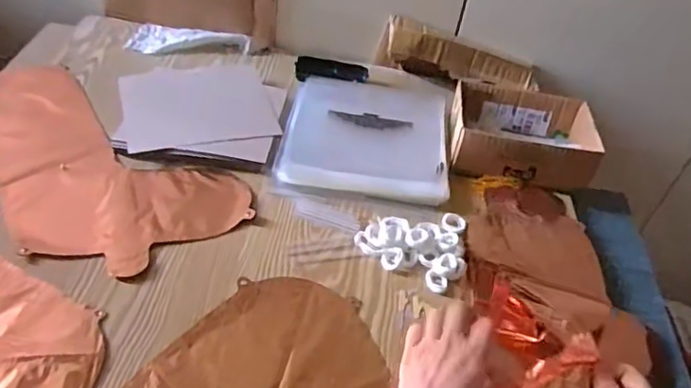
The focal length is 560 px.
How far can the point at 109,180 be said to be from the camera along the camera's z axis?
694 mm

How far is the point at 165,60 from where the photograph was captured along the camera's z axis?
2.939 ft

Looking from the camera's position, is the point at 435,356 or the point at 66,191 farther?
the point at 66,191

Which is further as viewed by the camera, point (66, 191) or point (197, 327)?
point (66, 191)

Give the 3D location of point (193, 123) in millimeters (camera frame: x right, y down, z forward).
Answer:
(-206, -96, 761)

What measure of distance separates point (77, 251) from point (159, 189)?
0.123m

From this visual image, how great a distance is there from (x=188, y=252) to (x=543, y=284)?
39.8 centimetres

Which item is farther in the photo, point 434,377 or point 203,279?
point 203,279

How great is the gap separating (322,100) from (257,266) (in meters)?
0.303

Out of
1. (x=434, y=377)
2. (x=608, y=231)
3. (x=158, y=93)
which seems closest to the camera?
(x=434, y=377)

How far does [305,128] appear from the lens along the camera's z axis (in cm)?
76.3

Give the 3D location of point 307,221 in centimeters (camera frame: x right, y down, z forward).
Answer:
(-4.6, 3.3, 66.7)

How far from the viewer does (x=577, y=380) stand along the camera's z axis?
1.600 ft

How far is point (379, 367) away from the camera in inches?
21.37

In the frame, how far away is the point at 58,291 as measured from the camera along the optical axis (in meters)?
0.571

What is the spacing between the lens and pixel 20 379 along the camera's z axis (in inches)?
19.41

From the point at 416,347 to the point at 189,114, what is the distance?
0.456m

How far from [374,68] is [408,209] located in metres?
0.307

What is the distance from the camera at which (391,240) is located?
0.644 m

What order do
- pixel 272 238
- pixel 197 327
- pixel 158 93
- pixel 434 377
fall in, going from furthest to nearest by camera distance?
1. pixel 158 93
2. pixel 272 238
3. pixel 197 327
4. pixel 434 377

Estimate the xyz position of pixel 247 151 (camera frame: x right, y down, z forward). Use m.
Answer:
(-0.127, -0.055, 0.728)

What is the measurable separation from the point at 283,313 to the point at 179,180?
237mm

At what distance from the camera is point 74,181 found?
0.683 m
